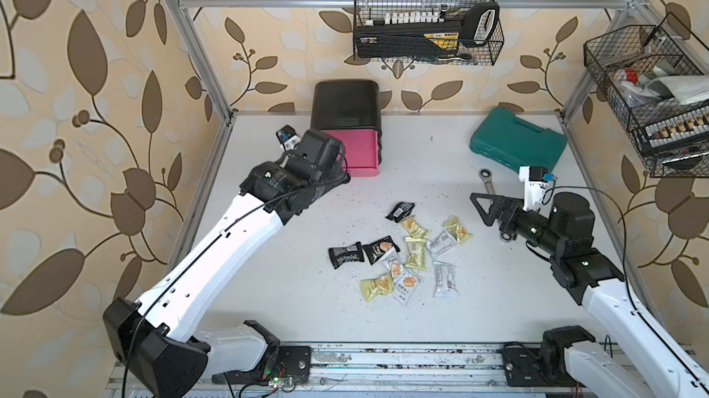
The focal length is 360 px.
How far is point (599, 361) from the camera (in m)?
0.591
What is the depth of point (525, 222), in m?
0.693
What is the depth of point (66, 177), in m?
0.636
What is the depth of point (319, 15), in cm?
98.5
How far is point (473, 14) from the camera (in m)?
0.849
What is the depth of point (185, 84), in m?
1.036
